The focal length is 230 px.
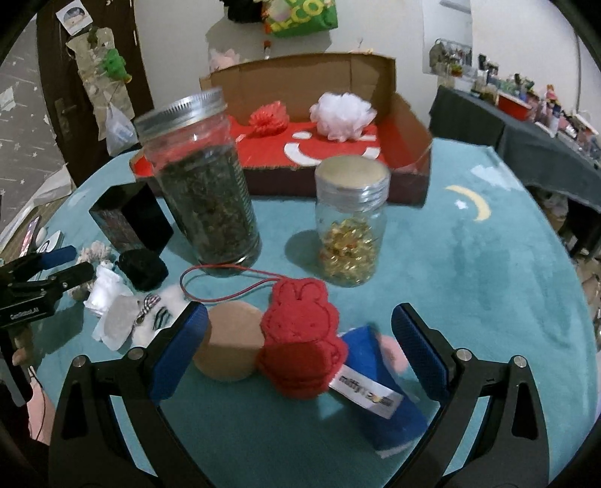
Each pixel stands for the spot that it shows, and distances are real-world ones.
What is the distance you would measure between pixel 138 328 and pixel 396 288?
184 millimetres

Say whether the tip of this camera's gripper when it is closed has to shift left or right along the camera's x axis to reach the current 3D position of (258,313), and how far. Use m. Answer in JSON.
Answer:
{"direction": "left", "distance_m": 0.026}

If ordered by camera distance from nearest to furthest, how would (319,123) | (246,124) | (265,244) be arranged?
(265,244) < (319,123) < (246,124)

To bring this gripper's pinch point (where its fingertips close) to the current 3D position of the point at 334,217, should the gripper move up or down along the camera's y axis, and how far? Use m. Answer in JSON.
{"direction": "up", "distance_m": 0.048}

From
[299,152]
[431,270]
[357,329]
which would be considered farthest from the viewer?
[299,152]

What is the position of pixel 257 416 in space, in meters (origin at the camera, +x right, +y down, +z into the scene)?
(-0.022, 0.097, 0.098)

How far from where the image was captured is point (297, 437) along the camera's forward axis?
88 mm

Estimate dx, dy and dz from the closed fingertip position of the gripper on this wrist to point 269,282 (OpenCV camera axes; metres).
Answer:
(-0.022, -0.006, 0.035)

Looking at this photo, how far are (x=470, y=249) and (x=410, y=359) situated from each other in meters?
0.13

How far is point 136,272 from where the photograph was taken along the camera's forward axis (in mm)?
146

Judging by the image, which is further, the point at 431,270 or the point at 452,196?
the point at 452,196

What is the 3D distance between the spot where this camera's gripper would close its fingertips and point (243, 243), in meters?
0.06

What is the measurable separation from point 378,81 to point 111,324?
0.48 m

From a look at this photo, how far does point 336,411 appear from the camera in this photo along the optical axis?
0.10 meters

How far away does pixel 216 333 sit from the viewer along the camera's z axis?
0.420 feet

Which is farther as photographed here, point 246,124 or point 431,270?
point 246,124

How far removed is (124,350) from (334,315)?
159 millimetres

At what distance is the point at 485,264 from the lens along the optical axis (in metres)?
0.15

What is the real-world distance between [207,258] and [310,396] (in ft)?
0.38

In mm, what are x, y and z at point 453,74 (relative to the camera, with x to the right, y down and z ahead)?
(783, -835, 746)

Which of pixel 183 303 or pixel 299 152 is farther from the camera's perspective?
pixel 299 152

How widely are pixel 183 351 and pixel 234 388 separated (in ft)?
0.17

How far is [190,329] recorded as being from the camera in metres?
0.09

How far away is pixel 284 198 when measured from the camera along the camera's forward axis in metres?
0.23

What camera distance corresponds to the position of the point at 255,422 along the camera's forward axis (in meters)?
0.10

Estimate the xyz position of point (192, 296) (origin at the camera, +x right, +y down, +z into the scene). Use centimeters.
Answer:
(-7.9, 4.3, 15.6)

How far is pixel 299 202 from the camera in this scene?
0.749ft
